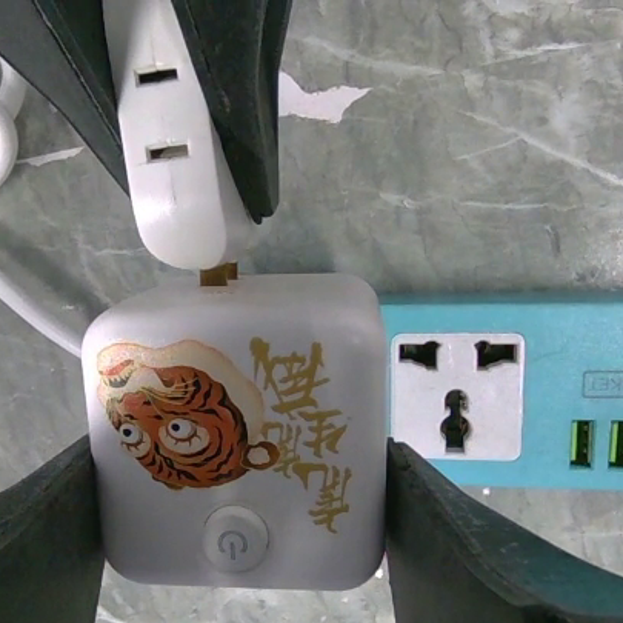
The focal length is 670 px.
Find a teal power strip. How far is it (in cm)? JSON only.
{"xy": [577, 391], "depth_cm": 16.7}
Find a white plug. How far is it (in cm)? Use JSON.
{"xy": [188, 208], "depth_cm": 11.8}
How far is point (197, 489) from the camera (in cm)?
12.4
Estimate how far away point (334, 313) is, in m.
0.115
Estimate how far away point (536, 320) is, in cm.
16.6
